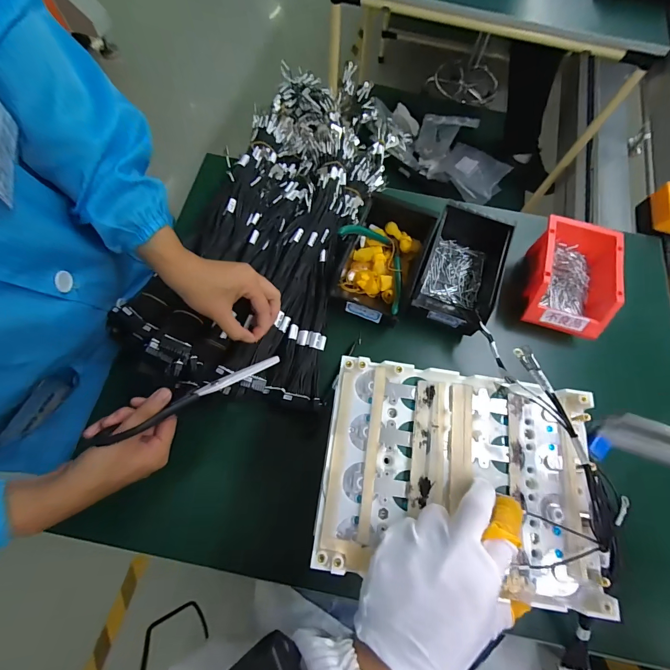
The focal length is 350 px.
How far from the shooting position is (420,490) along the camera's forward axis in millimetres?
292

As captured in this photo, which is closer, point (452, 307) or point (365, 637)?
point (365, 637)

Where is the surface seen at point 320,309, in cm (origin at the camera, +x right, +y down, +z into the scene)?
(-2.0, -3.6, 47.7)

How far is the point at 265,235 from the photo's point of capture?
0.500m

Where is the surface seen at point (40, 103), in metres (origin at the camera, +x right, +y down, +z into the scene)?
(-0.234, -0.184, 0.274)

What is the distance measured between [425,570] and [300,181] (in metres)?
0.530

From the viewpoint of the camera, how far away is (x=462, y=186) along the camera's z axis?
4.615ft

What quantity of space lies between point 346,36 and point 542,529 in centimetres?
266.4

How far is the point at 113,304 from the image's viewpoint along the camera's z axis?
0.412 metres

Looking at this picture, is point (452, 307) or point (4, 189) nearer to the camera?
point (4, 189)

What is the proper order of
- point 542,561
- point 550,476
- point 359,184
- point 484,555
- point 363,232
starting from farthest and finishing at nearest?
1. point 359,184
2. point 363,232
3. point 550,476
4. point 542,561
5. point 484,555

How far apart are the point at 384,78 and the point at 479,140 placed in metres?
1.011

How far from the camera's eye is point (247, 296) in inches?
15.78

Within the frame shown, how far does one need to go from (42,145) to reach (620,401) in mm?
803

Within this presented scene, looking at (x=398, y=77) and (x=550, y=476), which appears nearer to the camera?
(x=550, y=476)

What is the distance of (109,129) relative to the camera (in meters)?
0.299

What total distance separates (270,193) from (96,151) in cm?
26.6

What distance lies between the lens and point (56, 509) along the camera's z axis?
0.300m

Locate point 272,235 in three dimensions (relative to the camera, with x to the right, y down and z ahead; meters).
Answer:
(-0.090, -0.145, 0.503)

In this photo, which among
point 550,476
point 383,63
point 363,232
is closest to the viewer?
point 550,476

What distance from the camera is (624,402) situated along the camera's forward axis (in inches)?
21.76

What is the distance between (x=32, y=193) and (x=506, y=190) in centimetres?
170.4

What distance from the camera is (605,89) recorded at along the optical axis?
1.353 m
